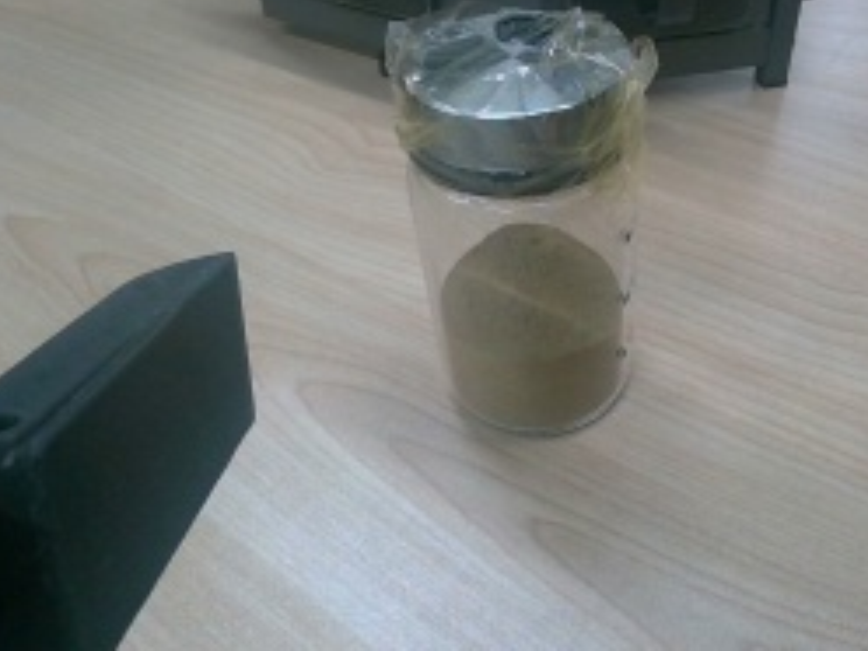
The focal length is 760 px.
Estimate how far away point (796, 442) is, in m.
0.231
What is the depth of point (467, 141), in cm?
17.7
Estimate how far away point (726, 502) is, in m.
0.216
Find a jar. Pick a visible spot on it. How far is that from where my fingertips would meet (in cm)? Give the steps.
Where the fingertips would meet: at (591, 275), depth: about 11.2 cm
Jar: at (519, 82), depth: about 18.1 cm
Ahead = object depth - fingertip depth = 18.1 - 11.2 = 6.9 cm
Right of the fingertips: about -1.1 cm
Down from the fingertips: about -4.2 cm
Straight-line distance = sqrt(ahead^2 + right^2 + down^2) = sqrt(6.9^2 + (-1.1)^2 + (-4.2)^2) = 8.2 cm
